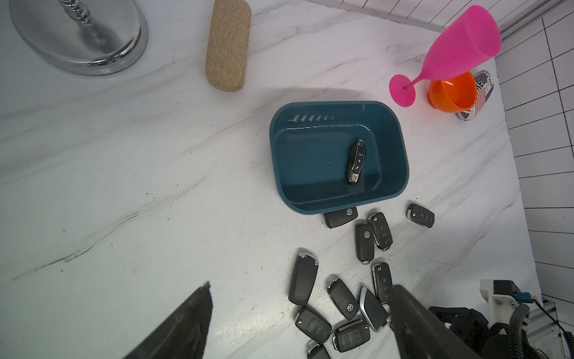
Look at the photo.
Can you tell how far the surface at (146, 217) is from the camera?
11.3 inches.
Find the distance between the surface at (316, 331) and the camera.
12.9 inches.
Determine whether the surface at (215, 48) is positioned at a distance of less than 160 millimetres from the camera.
No.
